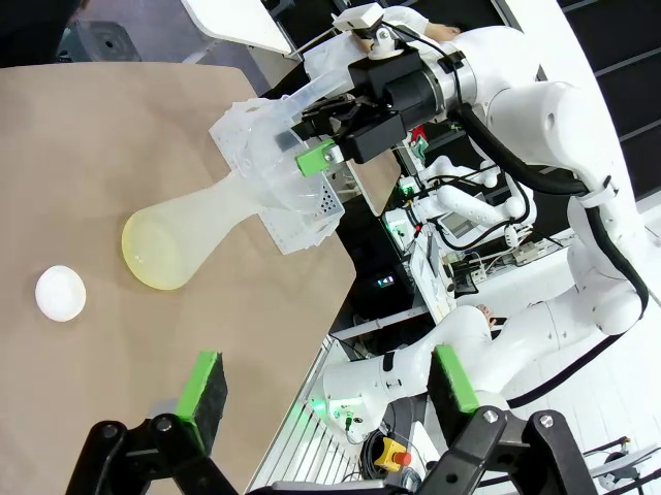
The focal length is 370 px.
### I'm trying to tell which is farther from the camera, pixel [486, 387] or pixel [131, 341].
Pixel [486, 387]

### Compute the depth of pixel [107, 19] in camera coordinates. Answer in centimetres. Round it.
~166 cm

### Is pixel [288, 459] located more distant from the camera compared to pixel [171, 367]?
Yes

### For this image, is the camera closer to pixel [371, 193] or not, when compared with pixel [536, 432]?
No

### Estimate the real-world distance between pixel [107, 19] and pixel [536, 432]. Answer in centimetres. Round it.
~258 cm

